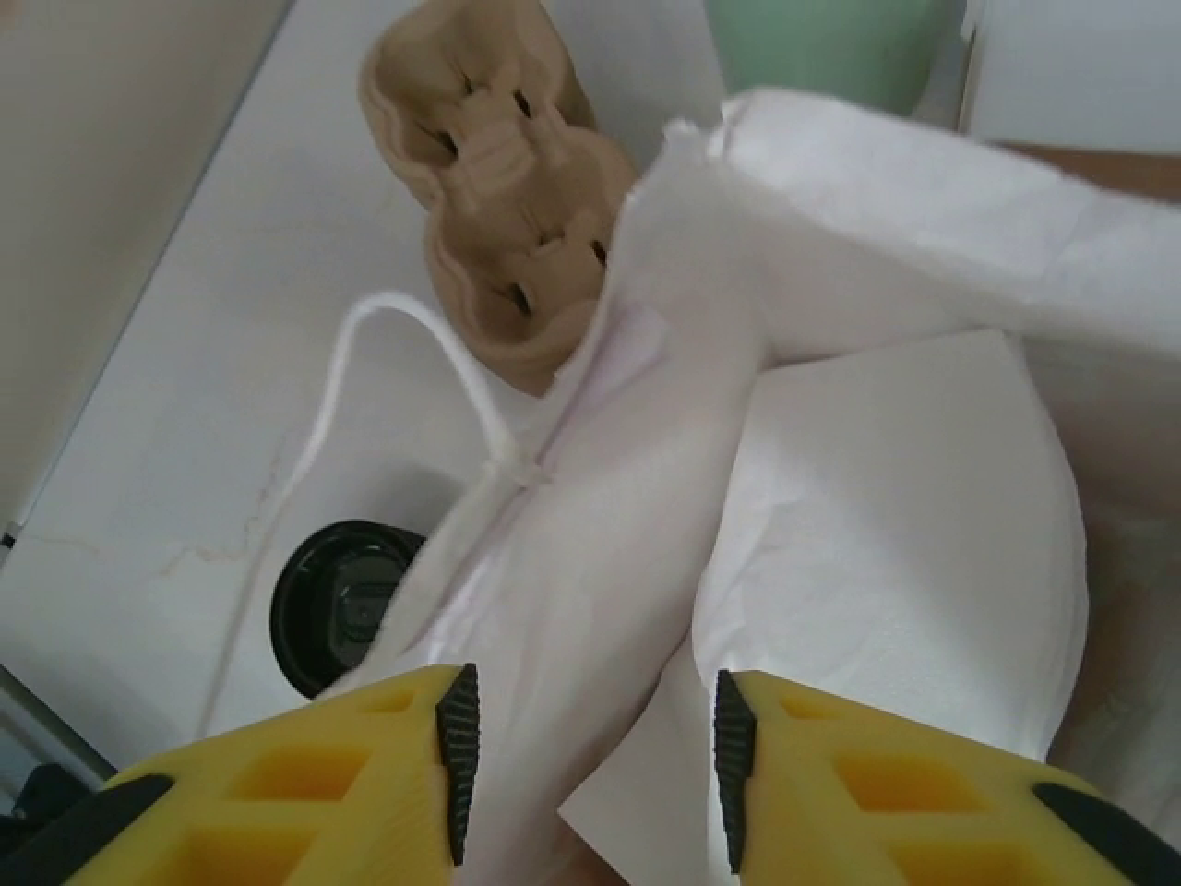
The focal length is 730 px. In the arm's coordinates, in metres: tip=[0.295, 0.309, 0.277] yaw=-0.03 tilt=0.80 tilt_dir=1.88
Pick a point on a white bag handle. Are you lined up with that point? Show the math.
White bag handle: pixel (506, 447)
Spot straight below the gripper: (781, 665)
Error right in the picture ~ -0.018 m
Error up in the picture ~ 0.038 m
Picture right, in the arm's axes = (cos(yaw), sin(yaw)) = (cos(-0.03), sin(-0.03)) = (1.000, -0.030)
Picture up, in the arm's axes = (-sin(yaw), cos(yaw)) = (0.030, 1.000)
Move = error right * picture right + error up * picture up = -0.018 * (1.000, -0.030) + 0.038 * (0.030, 1.000) = (-0.017, 0.039) m
Goal = tip + move = (0.295, 0.309) + (-0.017, 0.039) = (0.278, 0.348) m
Length of the move = sqrt((-0.017)**2 + 0.039**2) = 0.043 m
Lined up (within 0.02 m)? 0.043 >= 0.02, so no
